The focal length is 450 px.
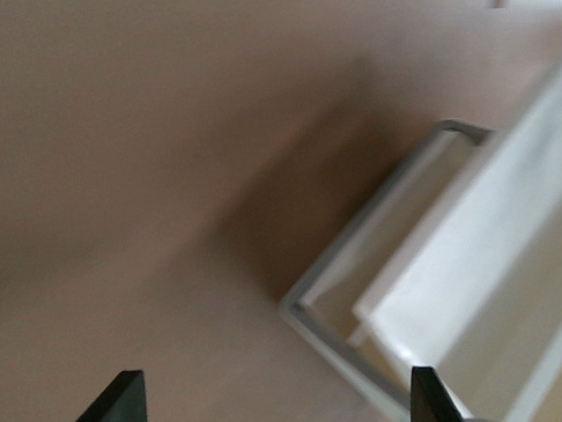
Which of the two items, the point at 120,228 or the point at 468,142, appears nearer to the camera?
the point at 120,228

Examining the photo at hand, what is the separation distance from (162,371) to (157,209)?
14.5 cm

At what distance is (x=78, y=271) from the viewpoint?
282 mm

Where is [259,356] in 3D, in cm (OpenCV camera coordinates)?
(-2.1, 14.4, 44.6)

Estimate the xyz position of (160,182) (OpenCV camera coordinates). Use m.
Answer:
(-0.077, -0.019, 0.294)

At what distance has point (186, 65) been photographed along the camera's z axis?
273mm

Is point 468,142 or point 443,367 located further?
point 468,142

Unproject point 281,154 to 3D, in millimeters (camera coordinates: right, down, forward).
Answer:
(1, -45, 354)

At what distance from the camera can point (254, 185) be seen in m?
0.349

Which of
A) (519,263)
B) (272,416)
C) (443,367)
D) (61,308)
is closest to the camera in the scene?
(61,308)

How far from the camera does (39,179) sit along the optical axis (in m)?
0.246

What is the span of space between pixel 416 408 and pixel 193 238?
0.735 feet

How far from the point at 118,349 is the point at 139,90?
18.4 centimetres

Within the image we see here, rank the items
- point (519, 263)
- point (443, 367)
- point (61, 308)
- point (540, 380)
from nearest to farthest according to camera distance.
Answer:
point (61, 308)
point (540, 380)
point (443, 367)
point (519, 263)

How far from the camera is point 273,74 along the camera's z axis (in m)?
0.318

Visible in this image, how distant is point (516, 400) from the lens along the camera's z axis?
310mm

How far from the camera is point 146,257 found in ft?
1.019

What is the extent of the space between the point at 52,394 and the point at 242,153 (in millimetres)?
206

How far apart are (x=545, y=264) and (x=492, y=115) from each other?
26.1 cm

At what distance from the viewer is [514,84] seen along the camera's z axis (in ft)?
1.913

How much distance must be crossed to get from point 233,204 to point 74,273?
4.61 inches

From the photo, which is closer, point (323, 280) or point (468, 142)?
point (323, 280)

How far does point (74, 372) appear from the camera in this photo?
1.019ft
